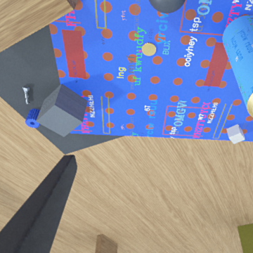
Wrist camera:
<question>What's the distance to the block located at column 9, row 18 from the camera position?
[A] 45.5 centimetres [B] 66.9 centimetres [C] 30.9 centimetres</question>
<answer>C</answer>
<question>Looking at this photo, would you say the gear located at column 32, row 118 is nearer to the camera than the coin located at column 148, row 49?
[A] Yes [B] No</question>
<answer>B</answer>
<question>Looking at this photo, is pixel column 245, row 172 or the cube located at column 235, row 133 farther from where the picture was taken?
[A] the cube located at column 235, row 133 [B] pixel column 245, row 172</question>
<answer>B</answer>
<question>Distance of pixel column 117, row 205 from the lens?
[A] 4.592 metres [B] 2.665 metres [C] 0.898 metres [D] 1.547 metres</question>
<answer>B</answer>
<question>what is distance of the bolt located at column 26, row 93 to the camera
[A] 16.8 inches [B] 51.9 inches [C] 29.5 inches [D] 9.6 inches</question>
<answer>A</answer>
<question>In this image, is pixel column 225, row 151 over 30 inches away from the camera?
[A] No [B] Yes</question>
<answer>B</answer>
